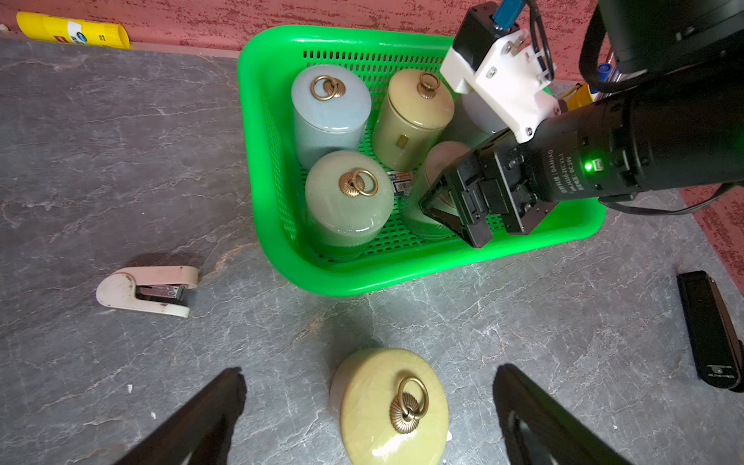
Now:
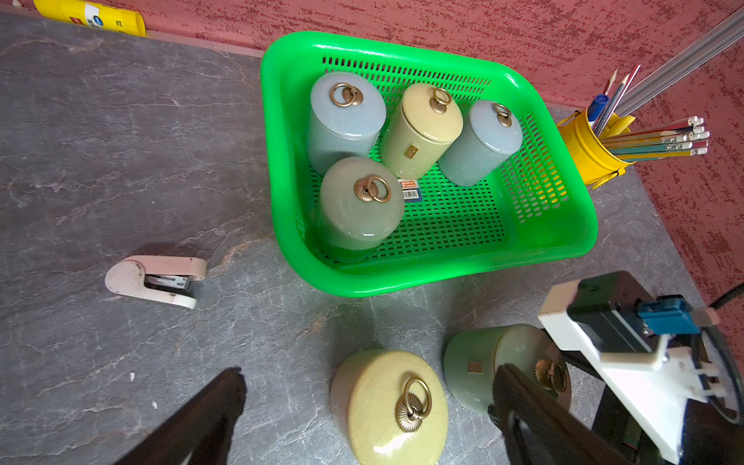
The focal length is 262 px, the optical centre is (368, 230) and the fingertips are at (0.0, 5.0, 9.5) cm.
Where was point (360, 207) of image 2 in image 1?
[347, 202]
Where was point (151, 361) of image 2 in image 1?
[148, 372]
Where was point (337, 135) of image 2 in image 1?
[321, 129]
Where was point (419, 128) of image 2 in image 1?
[407, 116]
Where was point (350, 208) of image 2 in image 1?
[336, 204]
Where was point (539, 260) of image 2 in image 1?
[546, 244]
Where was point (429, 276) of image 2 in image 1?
[426, 268]
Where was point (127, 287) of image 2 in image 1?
[118, 300]
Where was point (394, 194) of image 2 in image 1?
[382, 186]
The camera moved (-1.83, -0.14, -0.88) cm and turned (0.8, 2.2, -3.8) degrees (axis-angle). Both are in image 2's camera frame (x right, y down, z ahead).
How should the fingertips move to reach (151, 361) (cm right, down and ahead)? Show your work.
In image 1: (148, 372)
Lens distortion: small
Without the rotation = (148, 372) rotated by (-0.8, -2.2, 3.8) degrees = (119, 366)
Disparity in x = 119 - 151 = -32 px
Pixels from centre = 119 - 368 = -249 px
Depth = (focal length × move right - pixels from centre × move ahead) / disparity = (262 × (-1.83) - (-249) × (-0.88)) / (-32) = (-479.46 - 219.12) / (-32) = -698.58 / (-32) = 21.8 cm
Right of the camera ≈ -18.2 cm
Down from the camera ≈ 10.2 cm
Offset = (right, down, depth) - fingertips = (-18.2, 10.2, 21.8) - (0.0, 5.0, 9.5) = (-18.2, 5.2, 12.3) cm
Between the fingers? no
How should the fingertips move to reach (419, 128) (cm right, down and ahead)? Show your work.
In image 1: (407, 116)
Lens distortion: small
Without the rotation = (407, 116) rotated by (-0.8, -2.2, 3.8) degrees = (404, 123)
Disparity in x = 404 - 419 = -15 px
Pixels from centre = 404 - 368 = 36 px
Depth = (focal length × move right - pixels from centre × move ahead) / disparity = (262 × (-1.83) - 36 × (-0.88)) / (-15) = (-479.46 - (-31.68)) / (-15) = -447.78 / (-15) = 29.9 cm
Right of the camera ≈ 5.8 cm
Down from the camera ≈ -10.9 cm
Offset = (right, down, depth) - fingertips = (5.8, -10.9, 29.9) - (0.0, 5.0, 9.5) = (5.8, -15.9, 20.4) cm
Between the fingers? no
